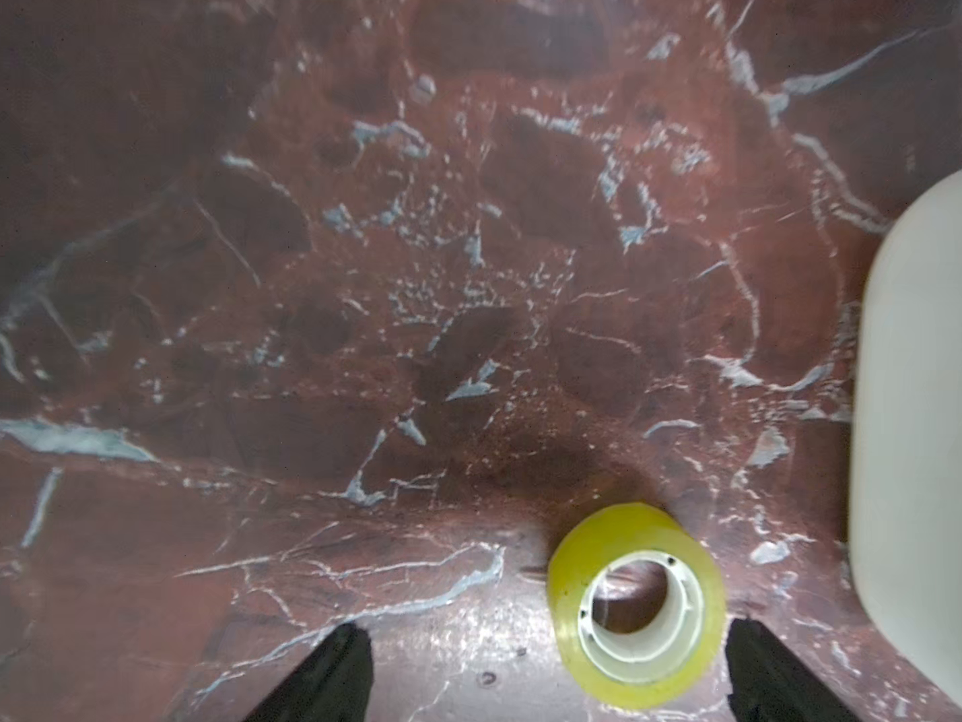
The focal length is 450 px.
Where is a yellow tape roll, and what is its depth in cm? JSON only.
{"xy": [636, 670], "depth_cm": 12.5}
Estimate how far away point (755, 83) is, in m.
0.133
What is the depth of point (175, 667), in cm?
12.6
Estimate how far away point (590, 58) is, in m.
0.126
